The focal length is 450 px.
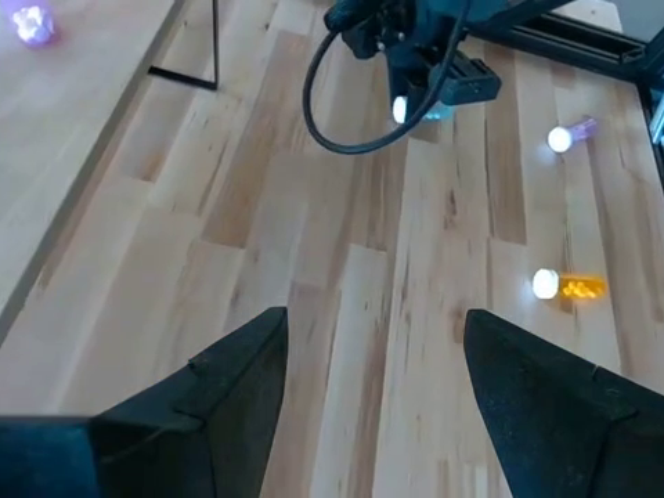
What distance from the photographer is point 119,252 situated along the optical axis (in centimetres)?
36.7

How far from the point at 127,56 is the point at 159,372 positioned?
0.706 ft

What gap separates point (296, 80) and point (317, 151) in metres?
0.098

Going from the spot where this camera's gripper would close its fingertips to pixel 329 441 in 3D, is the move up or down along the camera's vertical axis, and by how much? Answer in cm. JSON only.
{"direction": "down", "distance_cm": 12.3}

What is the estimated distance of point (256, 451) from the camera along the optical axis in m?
0.081

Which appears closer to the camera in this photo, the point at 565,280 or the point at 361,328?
the point at 361,328

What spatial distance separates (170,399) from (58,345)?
32.1cm

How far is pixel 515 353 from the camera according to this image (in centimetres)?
8.0

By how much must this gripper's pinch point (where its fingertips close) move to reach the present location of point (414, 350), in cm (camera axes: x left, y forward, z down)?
(-5.6, 26.5, 6.5)

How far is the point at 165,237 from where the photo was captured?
1.245ft

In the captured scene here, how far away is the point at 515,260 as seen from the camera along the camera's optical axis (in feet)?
1.427

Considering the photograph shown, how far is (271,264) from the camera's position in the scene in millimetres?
386

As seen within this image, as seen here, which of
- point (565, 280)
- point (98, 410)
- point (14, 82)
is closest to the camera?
point (14, 82)

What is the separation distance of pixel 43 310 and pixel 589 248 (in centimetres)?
50.2

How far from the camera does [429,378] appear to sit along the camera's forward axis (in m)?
0.365

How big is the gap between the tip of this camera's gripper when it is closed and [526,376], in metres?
0.038

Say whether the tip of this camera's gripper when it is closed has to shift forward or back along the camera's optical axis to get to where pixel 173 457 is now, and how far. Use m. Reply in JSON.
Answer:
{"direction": "back", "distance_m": 0.060}

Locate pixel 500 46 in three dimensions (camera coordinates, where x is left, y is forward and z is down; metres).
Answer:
(-0.224, 0.589, -0.270)

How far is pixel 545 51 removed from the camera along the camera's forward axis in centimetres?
58.9

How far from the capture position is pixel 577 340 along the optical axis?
406mm

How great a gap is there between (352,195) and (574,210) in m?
0.250

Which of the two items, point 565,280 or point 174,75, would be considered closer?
point 565,280

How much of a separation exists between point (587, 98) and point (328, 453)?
54.2cm

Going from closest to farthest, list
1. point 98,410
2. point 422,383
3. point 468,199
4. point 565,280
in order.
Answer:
point 98,410, point 422,383, point 565,280, point 468,199

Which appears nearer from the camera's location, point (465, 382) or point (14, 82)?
point (14, 82)

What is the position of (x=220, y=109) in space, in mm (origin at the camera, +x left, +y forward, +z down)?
(112, 452, -139)

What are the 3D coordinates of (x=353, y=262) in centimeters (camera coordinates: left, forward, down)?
(-1.9, 40.2, 1.2)
